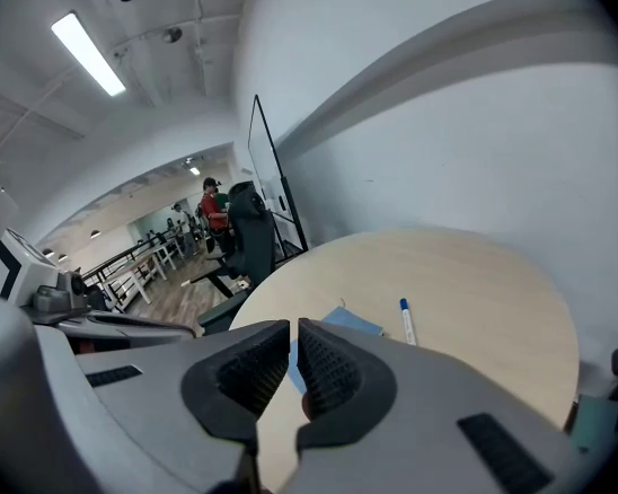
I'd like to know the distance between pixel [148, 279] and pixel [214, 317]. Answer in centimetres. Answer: 474.4 cm
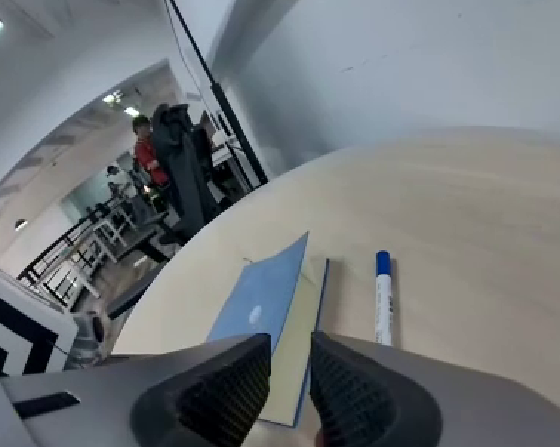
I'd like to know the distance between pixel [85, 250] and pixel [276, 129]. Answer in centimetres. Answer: 487.1 cm
